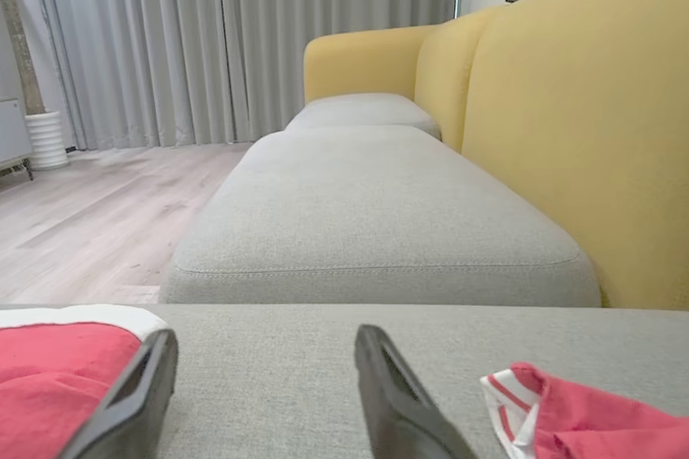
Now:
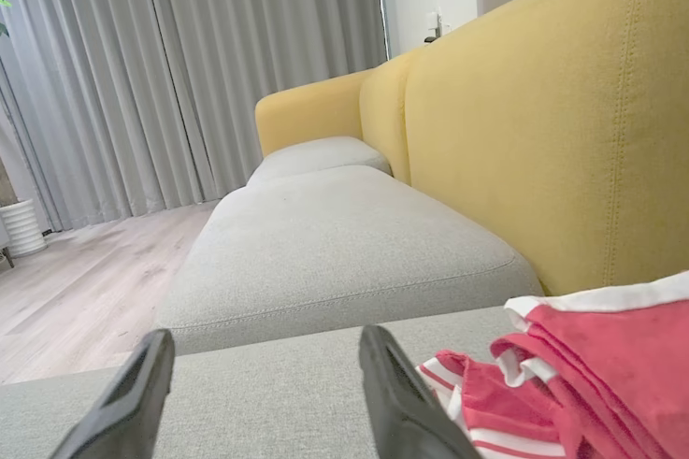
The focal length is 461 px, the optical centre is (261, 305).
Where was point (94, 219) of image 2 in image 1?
[121, 143]
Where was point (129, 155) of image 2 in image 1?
[165, 80]
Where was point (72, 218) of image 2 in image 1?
[98, 138]
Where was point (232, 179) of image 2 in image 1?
[268, 122]
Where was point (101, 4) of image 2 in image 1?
out of view
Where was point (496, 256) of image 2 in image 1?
[559, 250]
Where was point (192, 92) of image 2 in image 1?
[240, 21]
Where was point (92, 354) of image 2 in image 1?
[100, 282]
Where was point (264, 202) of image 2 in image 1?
[304, 150]
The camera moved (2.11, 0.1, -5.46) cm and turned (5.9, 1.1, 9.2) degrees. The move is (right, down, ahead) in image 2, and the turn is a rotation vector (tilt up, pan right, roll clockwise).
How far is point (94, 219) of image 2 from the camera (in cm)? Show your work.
In image 1: (121, 143)
Lens distortion: small
Corrected for the turn = (121, 143) rotated by (-5.9, -1.1, -9.2) degrees = (95, 218)
Parallax in x = 95 - 94 = 1 px, too small to triangulate
Depth: about 390.3 cm
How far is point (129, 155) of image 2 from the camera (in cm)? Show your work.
In image 1: (165, 80)
Lens distortion: small
Corrected for the turn = (165, 80) rotated by (-5.9, -1.1, -9.2) degrees = (130, 153)
Parallax in y = 153 - 155 = -2 px, too small to triangulate
Depth: about 369.5 cm
